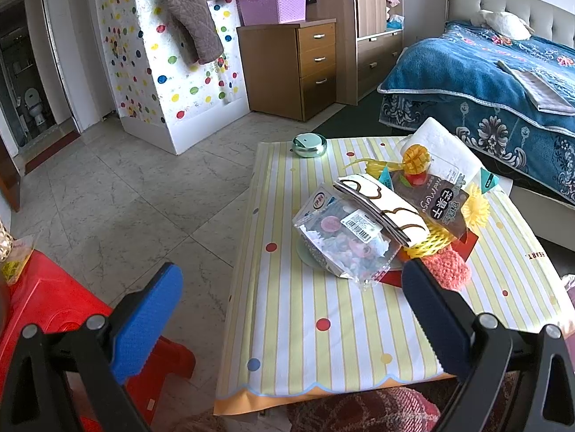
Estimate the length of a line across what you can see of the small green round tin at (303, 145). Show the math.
Actual span ≈ 6.6 cm
Endpoints: (291, 145), (326, 145)
Span in the image = 326 - 291 = 35 px
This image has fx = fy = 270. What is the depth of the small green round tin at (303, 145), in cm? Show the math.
Distance = focal length * actual span / span in the image = 270 * 6.6 / 35 = 50.9 cm
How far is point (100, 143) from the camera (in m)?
1.786
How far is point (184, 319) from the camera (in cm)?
70.5
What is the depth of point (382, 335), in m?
0.238
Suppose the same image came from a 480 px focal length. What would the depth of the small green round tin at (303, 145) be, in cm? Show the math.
Distance = focal length * actual span / span in the image = 480 * 6.6 / 35 = 90.5 cm
